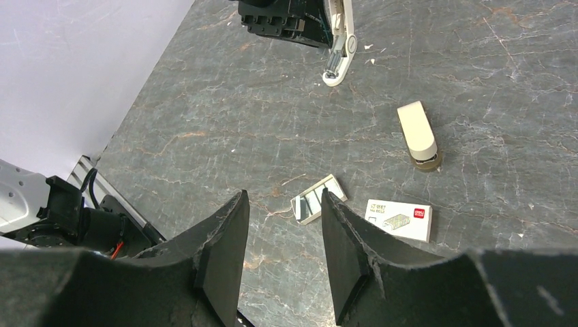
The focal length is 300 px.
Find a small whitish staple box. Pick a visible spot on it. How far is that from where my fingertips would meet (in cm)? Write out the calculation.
Where the fingertips would meet: pixel (284, 197), depth: about 15.0 cm
Small whitish staple box: pixel (402, 218), depth: about 25.7 cm
Ahead = object depth - fingertip depth = 25.7 - 15.0 = 10.7 cm
Right of the fingertips: about 10.2 cm
Down from the fingertips: about 3.0 cm
Straight-line distance = sqrt(ahead^2 + right^2 + down^2) = sqrt(10.7^2 + 10.2^2 + 3.0^2) = 15.1 cm
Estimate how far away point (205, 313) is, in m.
0.069
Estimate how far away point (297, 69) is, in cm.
41.7
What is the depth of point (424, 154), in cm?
24.8
